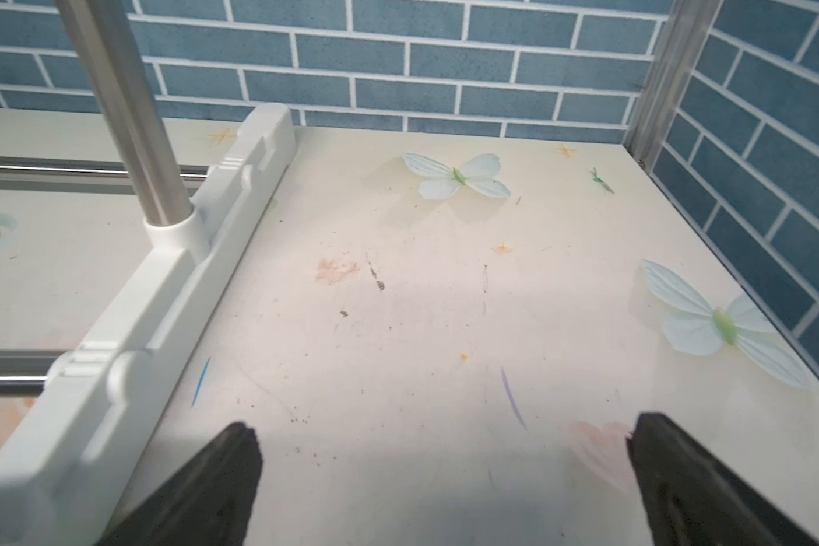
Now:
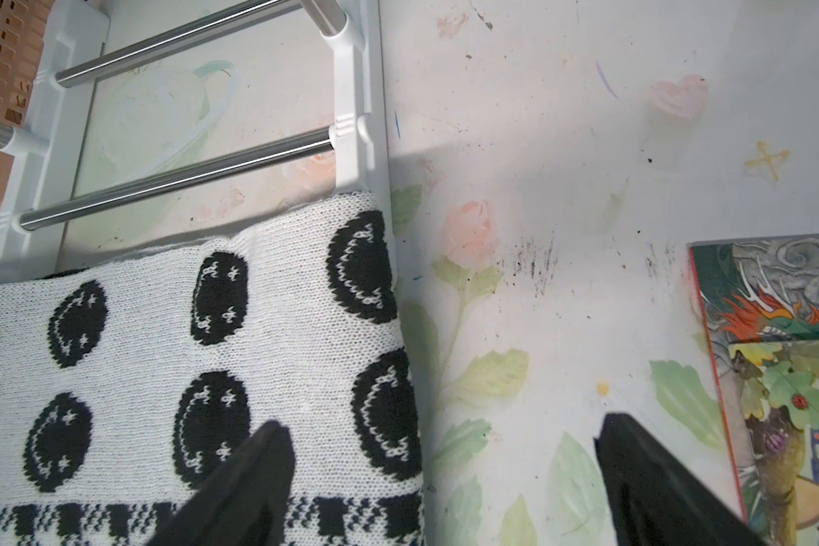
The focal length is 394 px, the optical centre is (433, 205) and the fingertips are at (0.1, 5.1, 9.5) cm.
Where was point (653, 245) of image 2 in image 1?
out of view
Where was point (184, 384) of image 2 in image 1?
out of view
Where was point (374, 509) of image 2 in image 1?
out of view
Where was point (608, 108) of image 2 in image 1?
[513, 441]
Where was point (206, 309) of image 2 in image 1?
out of view
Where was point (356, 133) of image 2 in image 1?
[100, 378]
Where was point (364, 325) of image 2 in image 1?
out of view
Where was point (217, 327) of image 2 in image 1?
out of view
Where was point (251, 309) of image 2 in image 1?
out of view
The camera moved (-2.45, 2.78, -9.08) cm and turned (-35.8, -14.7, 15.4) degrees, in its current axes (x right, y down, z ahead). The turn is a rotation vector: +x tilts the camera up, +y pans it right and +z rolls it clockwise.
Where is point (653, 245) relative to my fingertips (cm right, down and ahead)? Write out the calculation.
Same point in image 1: out of view, so can't triangulate
Depth: about 26.2 cm
Right of the camera: about 14.6 cm
Down from the camera: about 2.4 cm
Offset = (right, down, depth) - fingertips = (14.6, 2.4, 26.2) - (0.1, 5.1, 9.5) = (14.5, -2.7, 16.7) cm
Would the fingertips close on that exact spot? no
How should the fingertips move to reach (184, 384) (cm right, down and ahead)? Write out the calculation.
Same point in image 1: out of view, so can't triangulate
Depth: about 27.6 cm
Right of the camera: about -17.6 cm
Down from the camera: about 11.7 cm
Offset = (right, down, depth) - fingertips = (-17.6, 11.7, 27.6) - (0.1, 5.1, 9.5) = (-17.7, 6.6, 18.1) cm
Would the fingertips close on that exact spot? no
